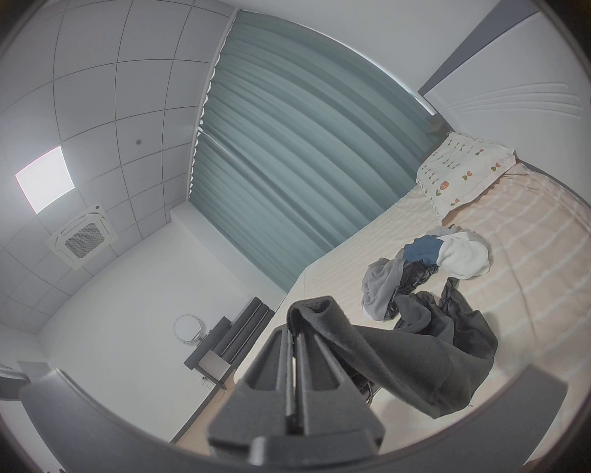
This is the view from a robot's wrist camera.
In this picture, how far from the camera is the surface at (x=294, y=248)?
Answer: 8.2 ft
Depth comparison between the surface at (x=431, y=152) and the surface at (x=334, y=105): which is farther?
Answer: the surface at (x=334, y=105)
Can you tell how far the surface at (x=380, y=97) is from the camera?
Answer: 3.5 ft
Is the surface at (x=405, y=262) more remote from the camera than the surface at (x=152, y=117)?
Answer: no
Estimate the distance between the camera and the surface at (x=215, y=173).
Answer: 7.7 ft
